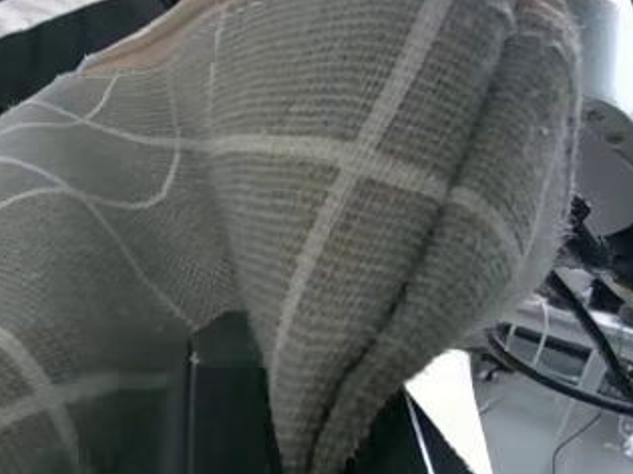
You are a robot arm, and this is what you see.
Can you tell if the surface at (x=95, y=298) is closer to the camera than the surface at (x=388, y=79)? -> No.
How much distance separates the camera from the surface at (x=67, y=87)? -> Roughly 0.145 m.
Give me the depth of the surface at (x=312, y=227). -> Estimated at 0.070 m.
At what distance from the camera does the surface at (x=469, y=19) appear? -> I'd say 0.074 m.
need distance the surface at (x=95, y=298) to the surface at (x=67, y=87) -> My estimate is 0.065 m.
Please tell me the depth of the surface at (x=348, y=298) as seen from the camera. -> I'd say 0.066 m.
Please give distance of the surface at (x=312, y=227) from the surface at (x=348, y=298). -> I get 0.007 m.
